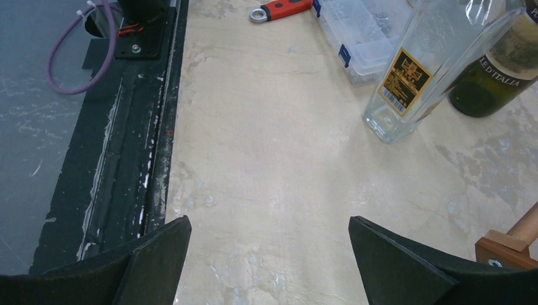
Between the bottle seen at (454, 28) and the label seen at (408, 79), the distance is 7.0 cm.
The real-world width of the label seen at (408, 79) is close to 4.2 cm.
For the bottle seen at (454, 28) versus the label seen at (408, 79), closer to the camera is the bottle.
